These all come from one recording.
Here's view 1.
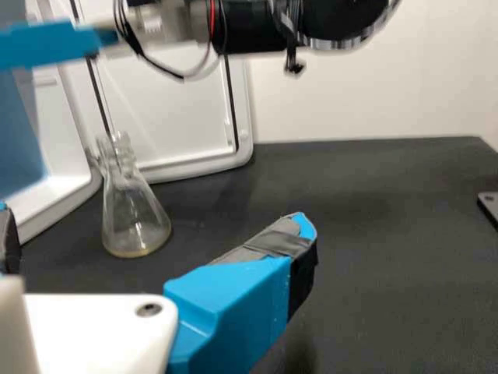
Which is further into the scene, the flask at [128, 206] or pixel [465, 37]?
pixel [465, 37]
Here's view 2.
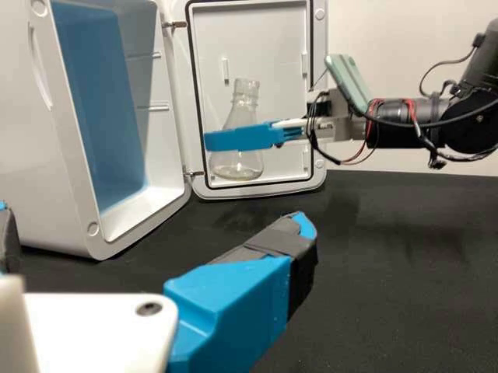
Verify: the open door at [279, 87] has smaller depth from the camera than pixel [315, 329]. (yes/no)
no
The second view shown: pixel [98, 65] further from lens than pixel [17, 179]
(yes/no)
yes
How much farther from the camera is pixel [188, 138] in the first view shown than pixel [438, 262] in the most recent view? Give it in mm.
174mm
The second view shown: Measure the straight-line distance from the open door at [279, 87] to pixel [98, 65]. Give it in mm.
329mm
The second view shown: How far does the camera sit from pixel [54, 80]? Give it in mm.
393mm
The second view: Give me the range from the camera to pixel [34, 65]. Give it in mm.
381mm
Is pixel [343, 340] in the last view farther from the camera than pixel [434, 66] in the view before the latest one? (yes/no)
no
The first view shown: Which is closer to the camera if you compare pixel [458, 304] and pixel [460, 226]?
pixel [458, 304]
